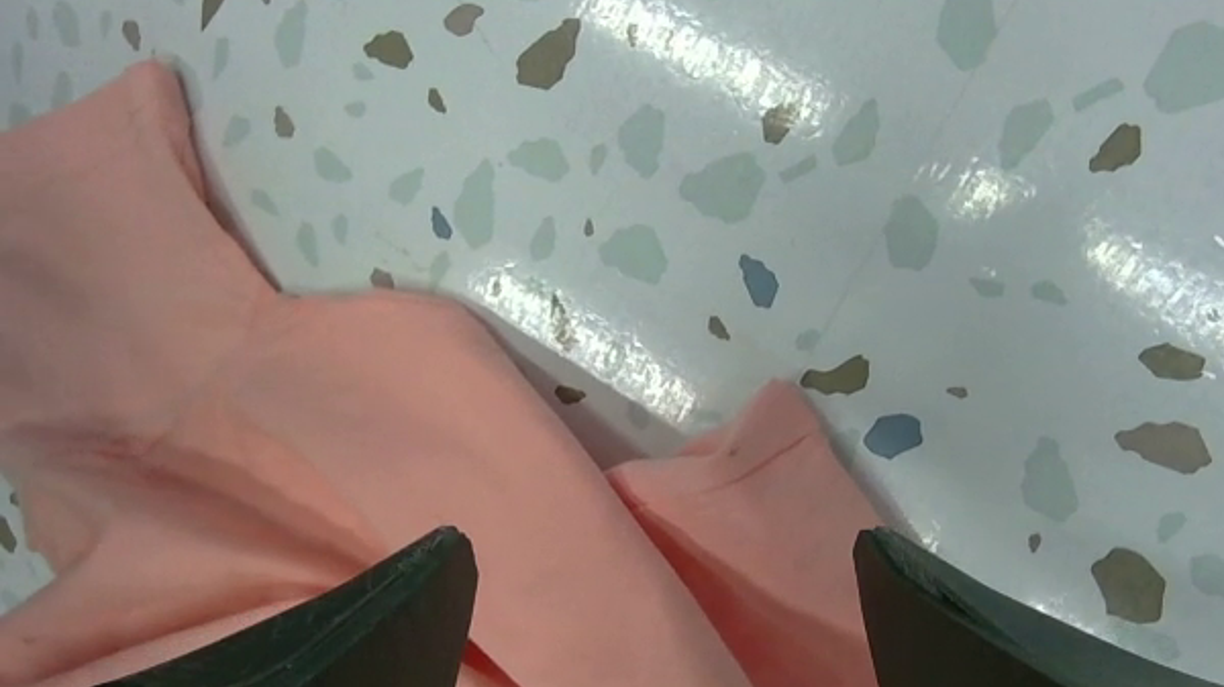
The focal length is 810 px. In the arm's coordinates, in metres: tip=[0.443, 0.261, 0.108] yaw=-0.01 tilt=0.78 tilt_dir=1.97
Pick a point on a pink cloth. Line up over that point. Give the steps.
Pink cloth: pixel (225, 441)
Spot straight below the gripper: (757, 469)
Error right in the image ~ -0.222 m
Error up in the image ~ -0.010 m, after correcting for the viewing angle (in raw pixels, the point is above the landing spot)
Image right, in the arm's axes = (cos(yaw), sin(yaw)) = (cos(-0.01), sin(-0.01)) = (1.000, -0.010)
Image up, in the arm's axes = (-sin(yaw), cos(yaw)) = (0.010, 1.000)
Move = error right * image right + error up * image up = -0.222 * (1.000, -0.010) + (-0.010) * (0.010, 1.000) = (-0.222, -0.008) m
Target = tip + move = (0.443, 0.261) + (-0.222, -0.008) = (0.221, 0.253) m
Distance to move = sqrt((-0.222)**2 + (-0.008)**2) = 0.222 m
Lined up before moving (within 0.02 m)? 0.222 >= 0.02, so no
